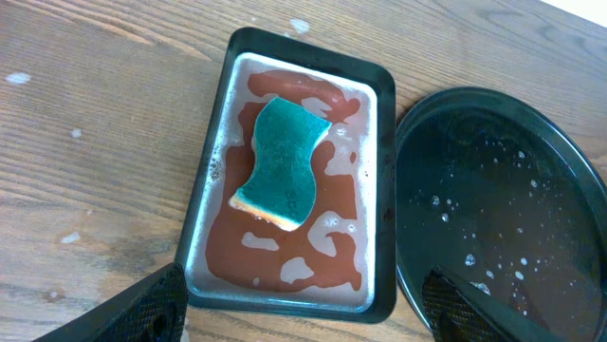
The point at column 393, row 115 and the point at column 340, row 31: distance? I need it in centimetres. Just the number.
15.1
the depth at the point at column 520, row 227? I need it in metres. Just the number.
0.378
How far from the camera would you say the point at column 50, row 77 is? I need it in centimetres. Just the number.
28.5
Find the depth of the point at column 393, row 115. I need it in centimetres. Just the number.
34.2
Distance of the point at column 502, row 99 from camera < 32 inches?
yes
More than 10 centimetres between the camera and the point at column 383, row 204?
yes
